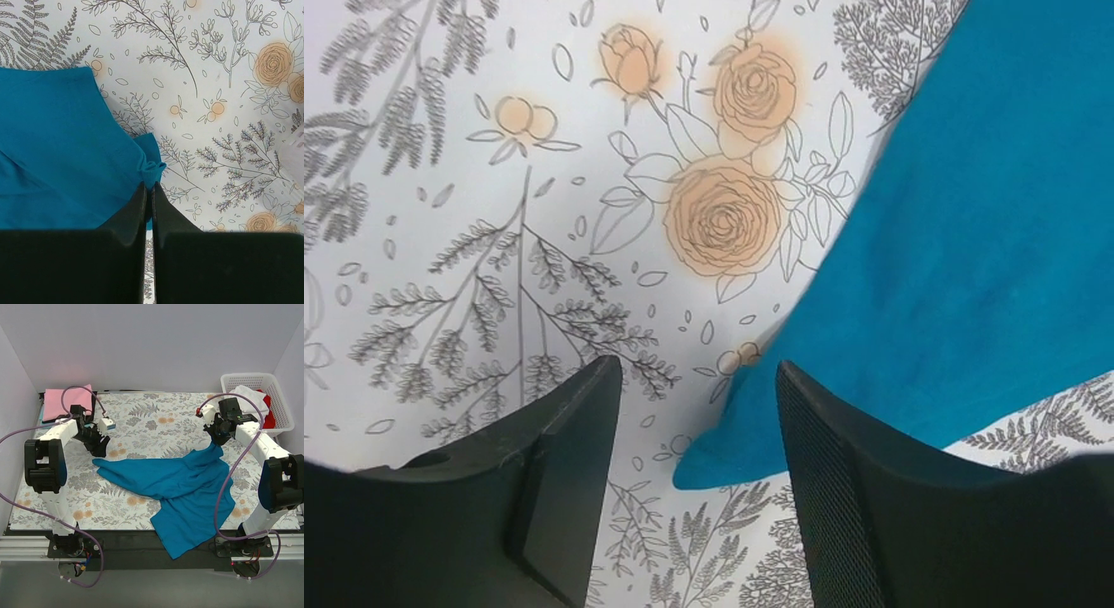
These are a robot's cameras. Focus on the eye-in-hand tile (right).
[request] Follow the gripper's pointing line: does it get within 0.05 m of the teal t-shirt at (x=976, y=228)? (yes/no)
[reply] No.
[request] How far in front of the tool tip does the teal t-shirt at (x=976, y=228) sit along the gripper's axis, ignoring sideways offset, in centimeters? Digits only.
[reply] 5.2
